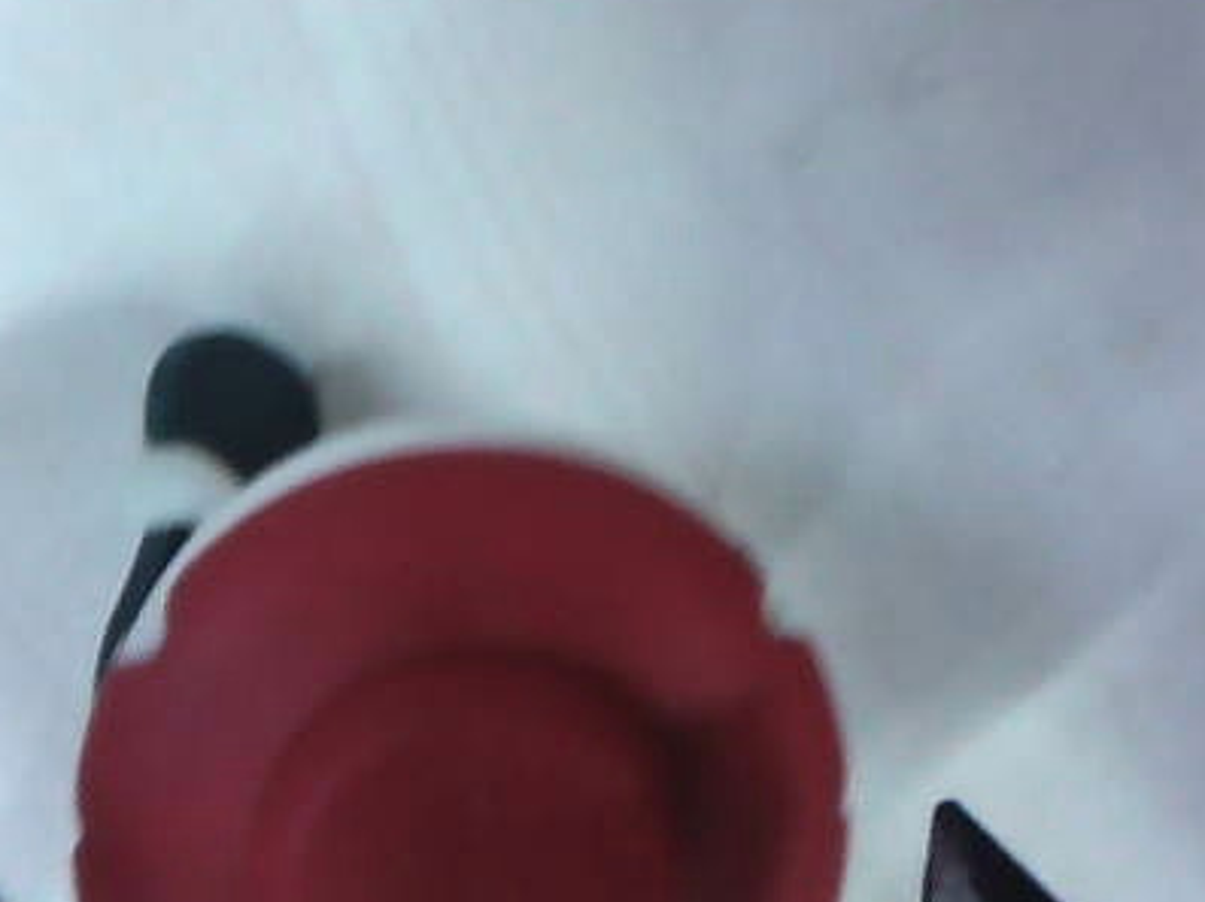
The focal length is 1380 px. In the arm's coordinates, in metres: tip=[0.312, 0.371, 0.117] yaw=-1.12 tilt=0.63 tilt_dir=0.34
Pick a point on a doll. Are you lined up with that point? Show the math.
Doll: at (229, 399)
Spot straight below the gripper: (397, 789)
Offset right in the picture ≈ -0.022 m
Offset up in the picture ≈ 0.028 m
Picture right, in the arm's axes = (cos(yaw), sin(yaw)) = (cos(-1.12), sin(-1.12)) = (0.436, -0.900)
Picture up, in the arm's axes = (-sin(yaw), cos(yaw)) = (0.900, 0.436)
Move = offset right × picture right + offset up × picture up = -0.022 × (0.436, -0.900) + 0.028 × (0.900, 0.436) = (0.016, 0.032) m
Goal = tip + move = (0.312, 0.371) + (0.016, 0.032) = (0.328, 0.403) m
Length of the move = √(0.016² + 0.032²) = 0.036 m
Lined up (within 0.02 m)? 0.036 ≥ 0.02, so no
